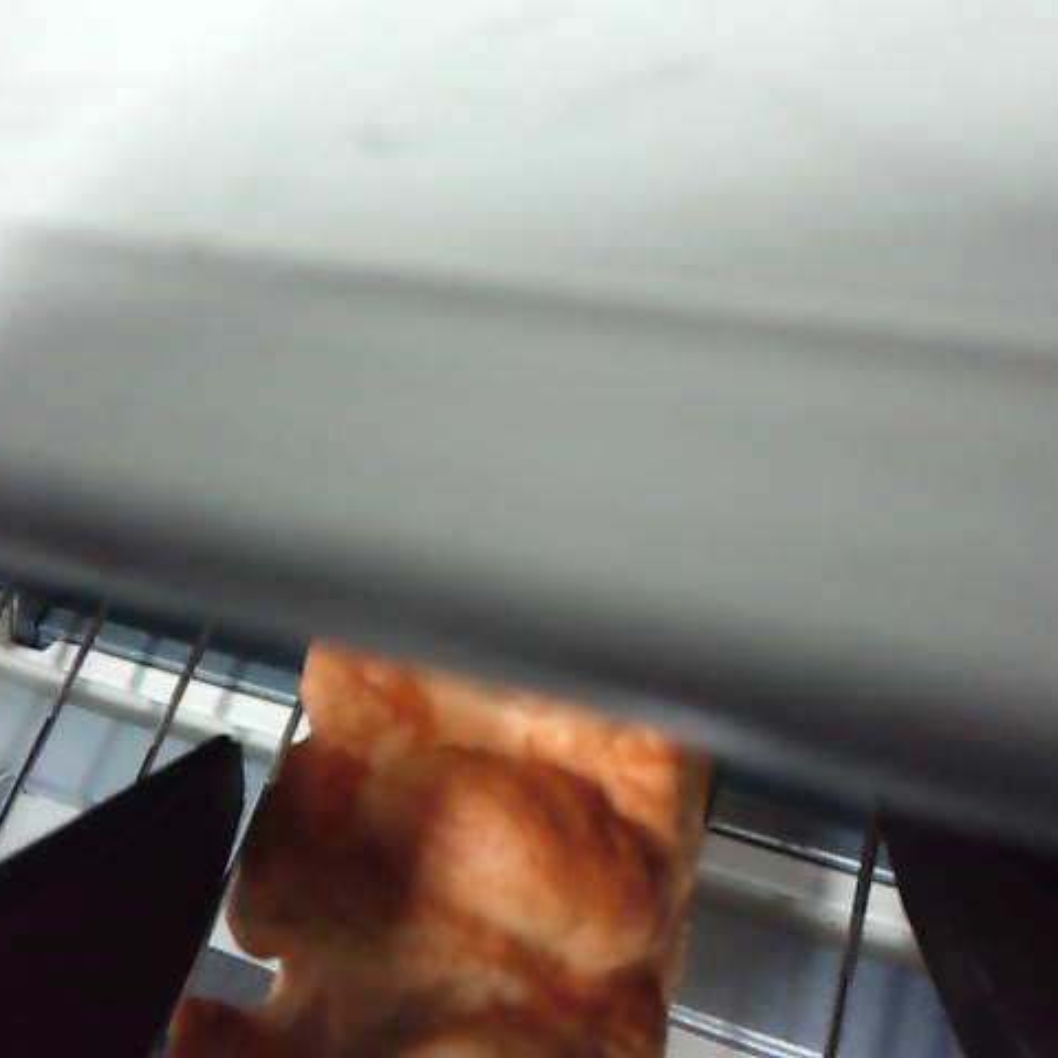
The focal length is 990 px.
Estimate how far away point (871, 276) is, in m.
0.129
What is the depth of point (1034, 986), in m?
0.089
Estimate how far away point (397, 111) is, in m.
0.142
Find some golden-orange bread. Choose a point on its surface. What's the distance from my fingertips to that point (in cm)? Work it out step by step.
Where the fingertips would meet: at (565, 764), depth ≈ 12.3 cm
Golden-orange bread: at (468, 860), depth ≈ 10.4 cm
Forward = object depth - fingertip depth = 10.4 - 12.3 = -1.9 cm
Right of the fingertips ≈ -1.0 cm
Down from the fingertips ≈ 0.5 cm
Distance = √(forward² + right² + down²) = √((-1.9)² + (-1.0)² + 0.5²) = 2.2 cm
